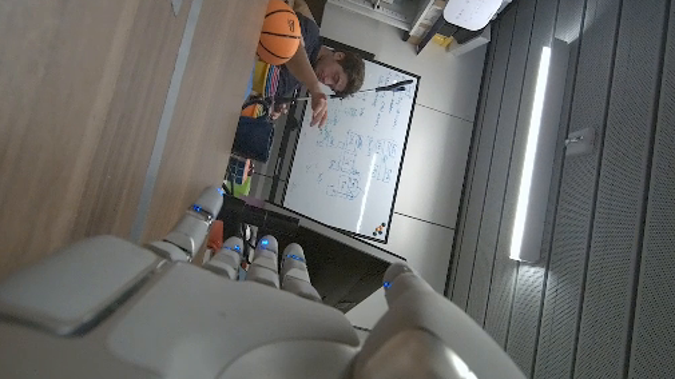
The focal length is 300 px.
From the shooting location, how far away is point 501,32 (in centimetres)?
251.4

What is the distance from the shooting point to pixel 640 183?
1327mm

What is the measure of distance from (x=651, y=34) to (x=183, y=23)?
6.590 ft

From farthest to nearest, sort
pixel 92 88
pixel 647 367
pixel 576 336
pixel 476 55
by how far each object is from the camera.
pixel 476 55 → pixel 576 336 → pixel 647 367 → pixel 92 88

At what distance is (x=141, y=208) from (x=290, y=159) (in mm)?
1809

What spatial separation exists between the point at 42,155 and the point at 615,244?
183.1 cm

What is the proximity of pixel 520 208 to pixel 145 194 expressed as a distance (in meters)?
1.946

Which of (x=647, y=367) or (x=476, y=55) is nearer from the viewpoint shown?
(x=647, y=367)

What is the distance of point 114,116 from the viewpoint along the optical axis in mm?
176

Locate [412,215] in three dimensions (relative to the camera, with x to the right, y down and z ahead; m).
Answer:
(0.586, 0.198, 2.371)

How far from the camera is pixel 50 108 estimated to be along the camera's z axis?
0.129 m

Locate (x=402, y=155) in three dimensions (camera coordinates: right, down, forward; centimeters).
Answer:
(46.2, -21.8, 216.6)

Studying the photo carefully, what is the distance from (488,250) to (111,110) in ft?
7.298

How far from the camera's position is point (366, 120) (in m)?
2.128

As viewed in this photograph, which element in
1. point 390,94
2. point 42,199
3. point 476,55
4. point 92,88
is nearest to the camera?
point 42,199

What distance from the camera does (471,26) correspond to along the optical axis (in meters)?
2.048

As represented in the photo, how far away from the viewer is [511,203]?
6.405ft

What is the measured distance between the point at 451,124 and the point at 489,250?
39.20 inches

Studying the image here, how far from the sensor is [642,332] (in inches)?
46.35

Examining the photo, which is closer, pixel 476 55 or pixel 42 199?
pixel 42 199

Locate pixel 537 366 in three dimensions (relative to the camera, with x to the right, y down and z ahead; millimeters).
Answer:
(1018, 838, 1513)

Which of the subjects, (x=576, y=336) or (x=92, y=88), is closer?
(x=92, y=88)

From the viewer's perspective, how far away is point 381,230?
2080mm
